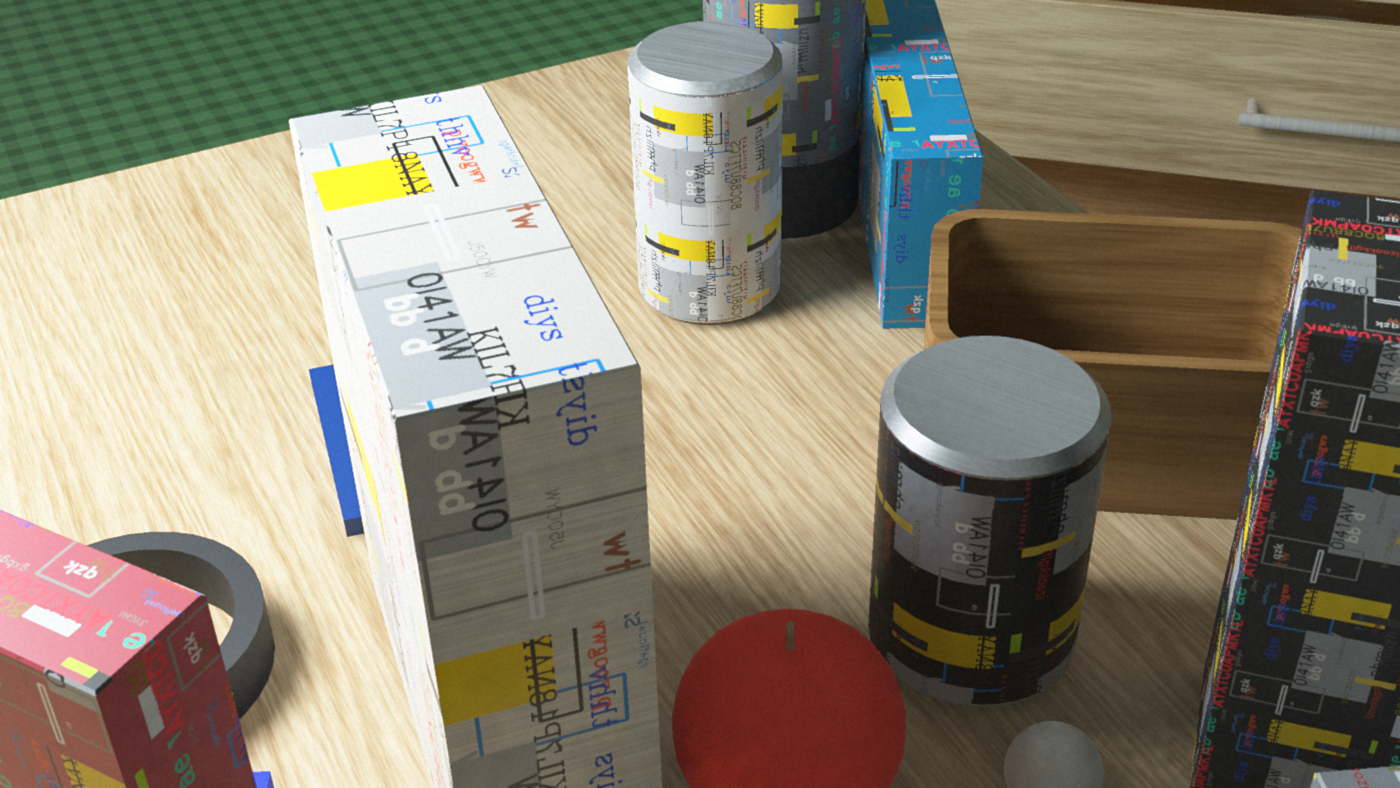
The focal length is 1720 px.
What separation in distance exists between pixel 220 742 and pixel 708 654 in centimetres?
16.5

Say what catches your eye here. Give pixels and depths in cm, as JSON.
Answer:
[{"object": "can", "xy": [984, 517], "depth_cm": 53.9}]

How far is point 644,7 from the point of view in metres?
2.50

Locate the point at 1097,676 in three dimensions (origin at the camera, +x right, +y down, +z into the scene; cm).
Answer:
(14.0, 9.9, 60.6)

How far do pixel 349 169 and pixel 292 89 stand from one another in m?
1.90

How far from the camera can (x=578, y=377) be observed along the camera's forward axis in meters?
0.42

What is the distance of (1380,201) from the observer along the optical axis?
0.48m

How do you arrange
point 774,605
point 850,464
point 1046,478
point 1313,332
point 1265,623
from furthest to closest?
point 850,464 > point 774,605 > point 1046,478 > point 1265,623 > point 1313,332

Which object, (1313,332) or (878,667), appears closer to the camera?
(1313,332)

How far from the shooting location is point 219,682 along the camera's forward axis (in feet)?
1.36

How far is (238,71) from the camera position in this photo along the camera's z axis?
2.36 metres

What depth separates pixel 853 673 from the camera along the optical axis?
52.2cm

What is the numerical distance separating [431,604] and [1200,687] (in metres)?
0.29

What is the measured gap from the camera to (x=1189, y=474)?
2.163ft

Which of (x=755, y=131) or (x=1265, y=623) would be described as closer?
(x=1265, y=623)

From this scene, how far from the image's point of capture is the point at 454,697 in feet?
1.53

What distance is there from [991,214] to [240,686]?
35.3 cm

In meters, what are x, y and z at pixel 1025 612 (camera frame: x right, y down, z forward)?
(0.107, 0.072, 0.565)
